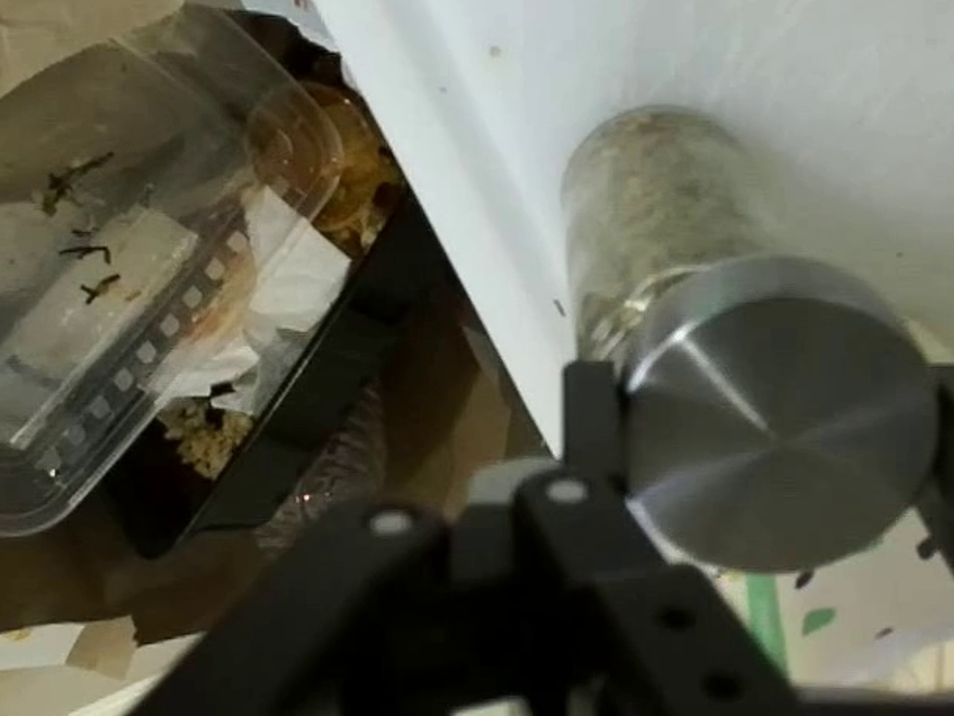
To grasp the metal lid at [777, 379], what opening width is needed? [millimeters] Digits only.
40
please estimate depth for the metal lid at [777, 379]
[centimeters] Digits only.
15.0
